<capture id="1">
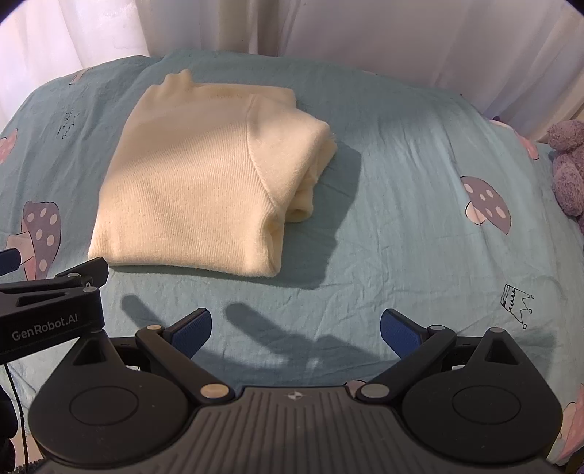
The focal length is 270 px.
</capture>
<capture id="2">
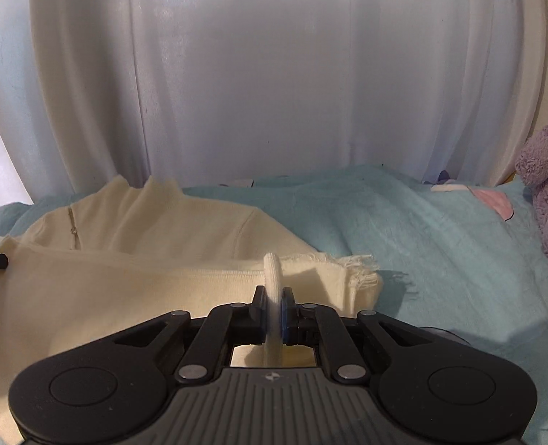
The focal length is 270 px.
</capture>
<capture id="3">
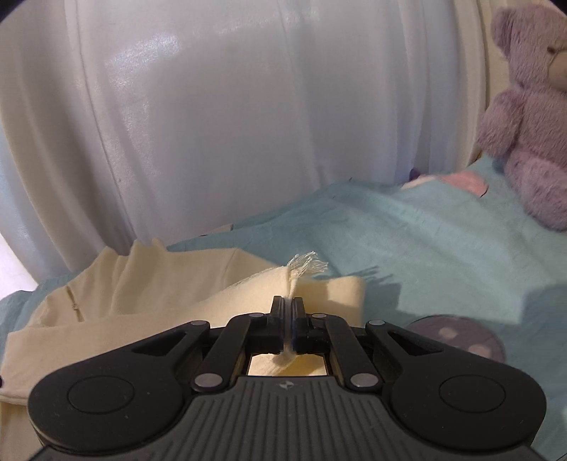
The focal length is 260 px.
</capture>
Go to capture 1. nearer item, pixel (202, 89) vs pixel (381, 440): pixel (381, 440)
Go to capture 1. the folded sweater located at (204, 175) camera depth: 22.3cm
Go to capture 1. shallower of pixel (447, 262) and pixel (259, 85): pixel (447, 262)
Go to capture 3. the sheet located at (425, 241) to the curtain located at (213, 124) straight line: 33.1cm
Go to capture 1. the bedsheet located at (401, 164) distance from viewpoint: 31.0cm
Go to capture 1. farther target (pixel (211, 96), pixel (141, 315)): pixel (211, 96)
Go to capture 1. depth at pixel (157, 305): 22.1cm
